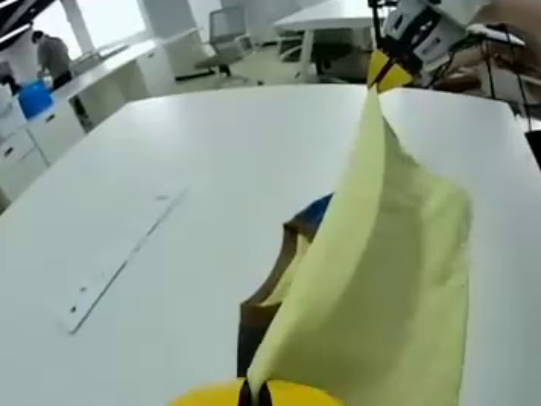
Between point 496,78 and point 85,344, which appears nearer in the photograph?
point 85,344

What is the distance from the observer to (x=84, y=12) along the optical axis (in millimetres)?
4686

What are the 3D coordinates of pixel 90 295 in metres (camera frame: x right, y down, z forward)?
(-0.241, 0.119, 0.371)

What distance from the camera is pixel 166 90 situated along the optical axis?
9.607 feet

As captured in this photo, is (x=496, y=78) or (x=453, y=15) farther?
(x=496, y=78)

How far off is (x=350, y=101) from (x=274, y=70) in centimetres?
310.7

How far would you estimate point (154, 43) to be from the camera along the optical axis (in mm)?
3058

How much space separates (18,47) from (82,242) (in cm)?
731.1

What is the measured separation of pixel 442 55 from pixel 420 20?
0.044 meters

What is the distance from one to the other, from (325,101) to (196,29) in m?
3.365

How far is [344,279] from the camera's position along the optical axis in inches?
6.01

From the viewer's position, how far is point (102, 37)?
493.4 cm

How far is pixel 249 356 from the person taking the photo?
0.887ft

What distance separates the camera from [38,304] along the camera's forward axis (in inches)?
14.84

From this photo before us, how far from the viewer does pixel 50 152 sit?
1.918 metres

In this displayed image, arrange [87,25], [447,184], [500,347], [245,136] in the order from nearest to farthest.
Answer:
[500,347] → [447,184] → [245,136] → [87,25]

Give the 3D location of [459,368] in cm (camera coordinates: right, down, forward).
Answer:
(16.6, 13.5, 21.5)

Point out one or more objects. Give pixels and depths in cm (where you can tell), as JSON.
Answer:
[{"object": "long pale strip", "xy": [122, 262], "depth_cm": 41.1}, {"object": "yellow garment", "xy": [382, 292]}]
